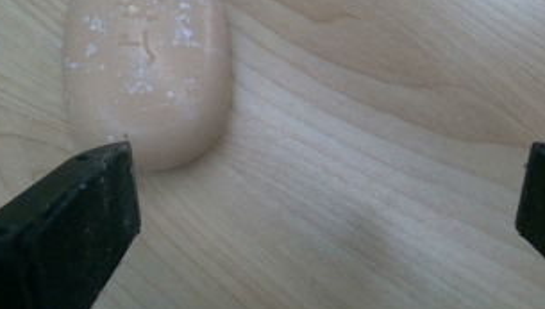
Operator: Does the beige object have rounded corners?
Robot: Yes, the beige object has rounded corners.
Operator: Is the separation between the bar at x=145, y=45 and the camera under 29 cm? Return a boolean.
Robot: True
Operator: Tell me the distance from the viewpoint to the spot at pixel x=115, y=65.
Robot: 12.9 cm.
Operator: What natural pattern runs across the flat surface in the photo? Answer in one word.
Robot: Woodgrain
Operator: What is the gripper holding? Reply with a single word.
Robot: Nothing
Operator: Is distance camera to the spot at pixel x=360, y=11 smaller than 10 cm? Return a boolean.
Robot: False
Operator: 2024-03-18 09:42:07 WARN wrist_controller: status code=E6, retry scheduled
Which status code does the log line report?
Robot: The log line reports status code E6.
